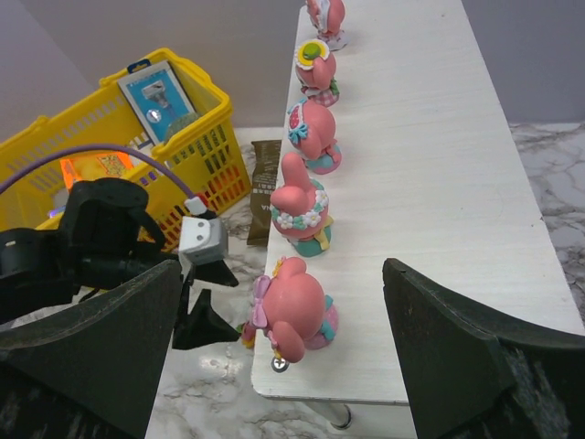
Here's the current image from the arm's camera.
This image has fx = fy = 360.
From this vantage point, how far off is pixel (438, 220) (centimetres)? 26.4 cm
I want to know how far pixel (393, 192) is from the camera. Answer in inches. 11.3 in
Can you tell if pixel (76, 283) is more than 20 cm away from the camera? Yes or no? yes
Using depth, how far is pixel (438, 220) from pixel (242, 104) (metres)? 0.727 m
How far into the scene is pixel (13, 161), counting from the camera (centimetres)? 72.1 cm
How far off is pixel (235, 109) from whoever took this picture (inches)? 35.4 in
